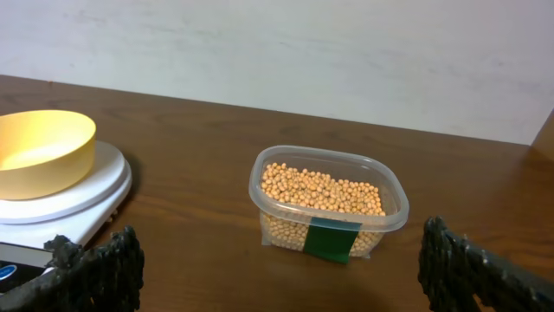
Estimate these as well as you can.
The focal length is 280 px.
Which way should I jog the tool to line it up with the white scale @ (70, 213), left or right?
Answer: left
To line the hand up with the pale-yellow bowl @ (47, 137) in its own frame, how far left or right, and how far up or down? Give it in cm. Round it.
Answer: 27 cm left, then 4 cm down
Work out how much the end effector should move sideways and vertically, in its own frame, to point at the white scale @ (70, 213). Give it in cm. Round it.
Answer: 20 cm left, then 9 cm down
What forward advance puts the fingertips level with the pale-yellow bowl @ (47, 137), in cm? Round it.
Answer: 23 cm
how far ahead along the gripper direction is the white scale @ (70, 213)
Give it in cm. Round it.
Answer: 15 cm
